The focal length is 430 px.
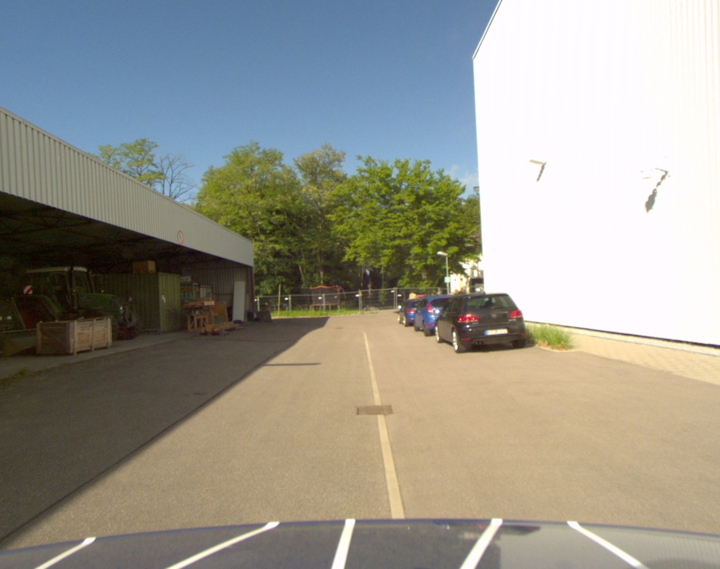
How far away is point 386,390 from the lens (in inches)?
314

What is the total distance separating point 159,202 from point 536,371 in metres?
14.2

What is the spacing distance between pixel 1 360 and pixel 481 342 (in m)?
13.2

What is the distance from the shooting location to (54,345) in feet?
39.2

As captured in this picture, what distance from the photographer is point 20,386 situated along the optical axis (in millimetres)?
8493

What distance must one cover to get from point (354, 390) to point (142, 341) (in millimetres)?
12651

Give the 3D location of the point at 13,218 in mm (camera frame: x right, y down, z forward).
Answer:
(-12543, -2369, 15460)

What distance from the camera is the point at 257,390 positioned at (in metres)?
7.85

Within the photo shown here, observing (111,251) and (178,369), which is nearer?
(178,369)

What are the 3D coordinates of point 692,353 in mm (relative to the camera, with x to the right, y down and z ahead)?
(7018, 1474, 9307)

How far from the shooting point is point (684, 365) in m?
8.26

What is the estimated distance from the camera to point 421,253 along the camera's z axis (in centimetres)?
3902

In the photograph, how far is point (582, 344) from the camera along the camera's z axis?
11.9 m

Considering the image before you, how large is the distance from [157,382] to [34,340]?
25.6 feet

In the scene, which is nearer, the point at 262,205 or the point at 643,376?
the point at 643,376

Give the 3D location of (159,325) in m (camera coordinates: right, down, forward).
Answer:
(-9.38, 1.95, 19.87)

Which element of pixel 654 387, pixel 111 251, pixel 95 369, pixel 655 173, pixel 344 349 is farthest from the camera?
pixel 111 251

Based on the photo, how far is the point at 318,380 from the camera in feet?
29.3

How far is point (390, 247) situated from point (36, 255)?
85.6 ft

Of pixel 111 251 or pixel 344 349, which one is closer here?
pixel 344 349

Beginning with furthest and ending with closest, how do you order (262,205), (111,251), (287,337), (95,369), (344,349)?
(262,205) > (111,251) > (287,337) > (344,349) > (95,369)

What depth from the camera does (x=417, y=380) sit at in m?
8.61

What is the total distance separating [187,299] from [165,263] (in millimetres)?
9864
